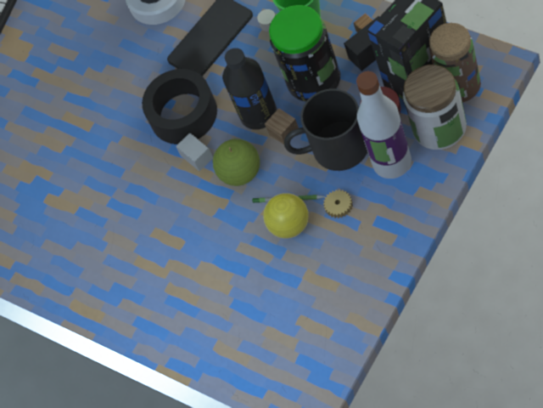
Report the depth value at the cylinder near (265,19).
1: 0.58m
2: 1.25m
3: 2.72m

3: 2.72m

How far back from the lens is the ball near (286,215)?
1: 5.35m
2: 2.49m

2: 2.49m

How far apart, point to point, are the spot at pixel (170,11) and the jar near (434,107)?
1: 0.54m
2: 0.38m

1: 0.54m

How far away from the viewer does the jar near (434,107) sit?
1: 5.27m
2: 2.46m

2: 2.46m

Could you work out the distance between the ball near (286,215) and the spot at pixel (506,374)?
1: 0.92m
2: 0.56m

1: 0.92m

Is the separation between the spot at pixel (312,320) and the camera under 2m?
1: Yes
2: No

2: No

